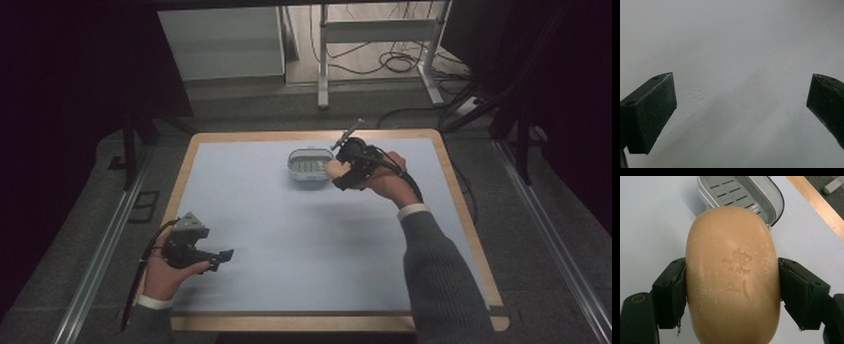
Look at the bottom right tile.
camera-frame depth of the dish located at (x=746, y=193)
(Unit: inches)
Roughly 9.3 in.

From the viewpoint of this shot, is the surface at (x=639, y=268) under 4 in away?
No.

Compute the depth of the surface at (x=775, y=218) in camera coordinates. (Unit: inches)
Roughly 8.6 in.

